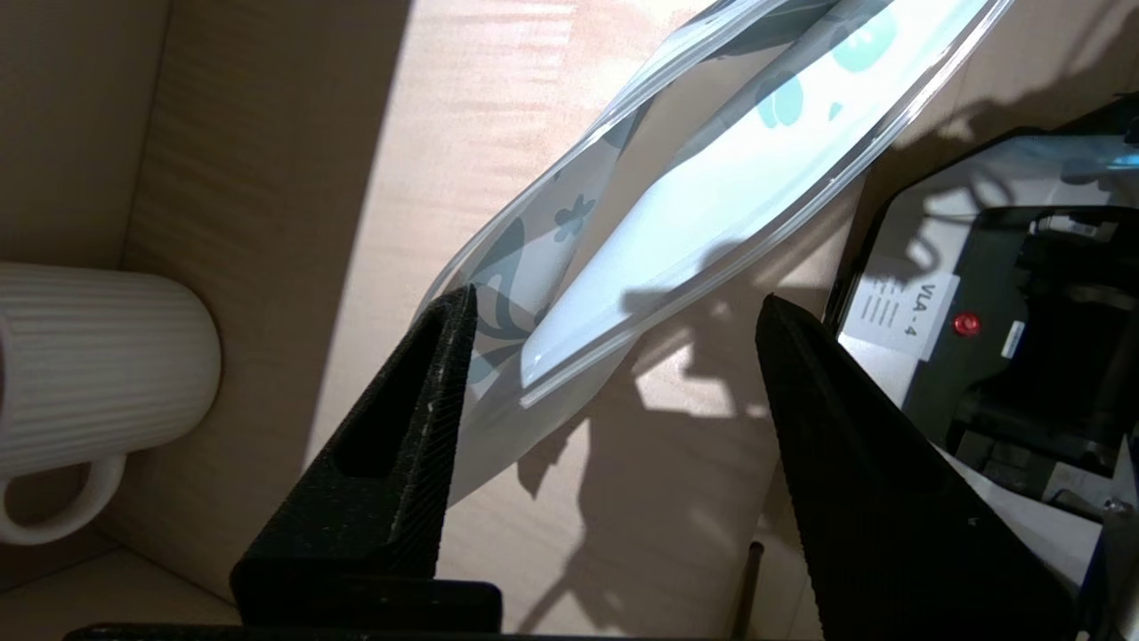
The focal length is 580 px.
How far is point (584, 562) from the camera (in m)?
0.251
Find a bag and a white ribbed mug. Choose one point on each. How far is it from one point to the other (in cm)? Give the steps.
Bag: pixel (712, 179), depth ≈ 13.0 cm
White ribbed mug: pixel (90, 356), depth ≈ 24.0 cm
Offset across the image ≈ 23.5 cm
Depth offset = 24.0 - 13.0 = 11.0 cm
Straight-line distance = √(offset across the image² + depth offset²) = √(23.5² + 11.0²) = 25.9 cm
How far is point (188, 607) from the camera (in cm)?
29.8
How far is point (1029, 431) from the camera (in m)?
0.665
